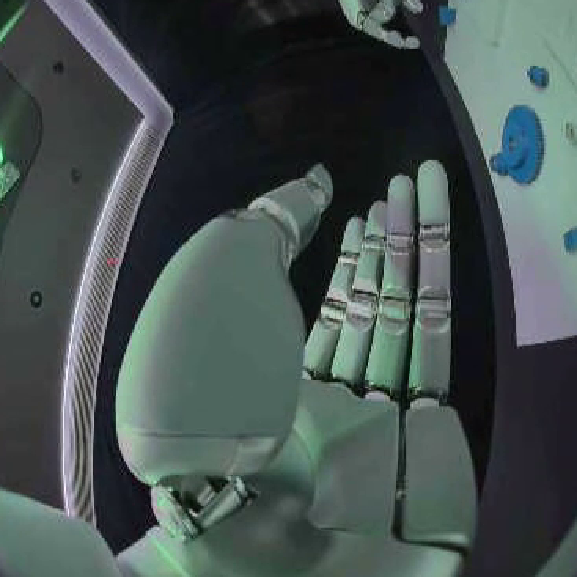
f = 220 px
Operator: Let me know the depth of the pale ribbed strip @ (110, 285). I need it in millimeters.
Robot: 982 mm, roughly.
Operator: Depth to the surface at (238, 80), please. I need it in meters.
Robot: I'd say 0.997 m.
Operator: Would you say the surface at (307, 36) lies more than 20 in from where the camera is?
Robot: Yep
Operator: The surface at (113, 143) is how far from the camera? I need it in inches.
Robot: Approximately 36.7 in.
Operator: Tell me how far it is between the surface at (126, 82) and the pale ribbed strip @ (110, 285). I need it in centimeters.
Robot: I'd say 110.6 cm.
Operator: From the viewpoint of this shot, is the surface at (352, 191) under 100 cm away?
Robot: Yep
